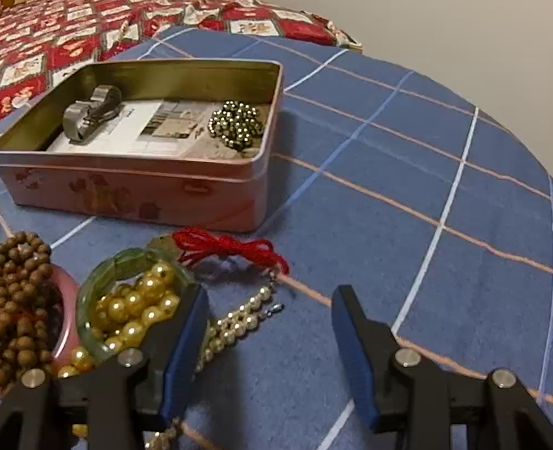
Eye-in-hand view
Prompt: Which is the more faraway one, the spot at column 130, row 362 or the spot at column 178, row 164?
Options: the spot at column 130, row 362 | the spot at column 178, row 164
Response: the spot at column 178, row 164

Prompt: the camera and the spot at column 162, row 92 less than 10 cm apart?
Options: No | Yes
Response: No

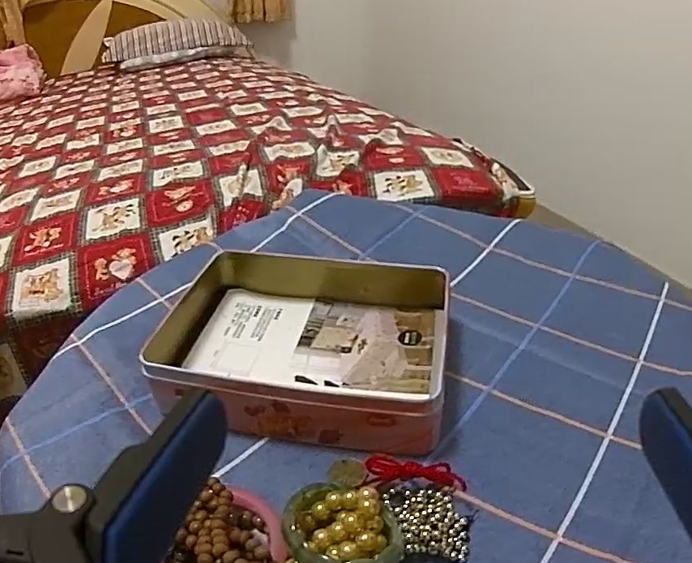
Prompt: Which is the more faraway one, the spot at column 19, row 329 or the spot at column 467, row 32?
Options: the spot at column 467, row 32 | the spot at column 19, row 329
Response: the spot at column 467, row 32

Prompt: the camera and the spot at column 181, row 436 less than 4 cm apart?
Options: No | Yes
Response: No

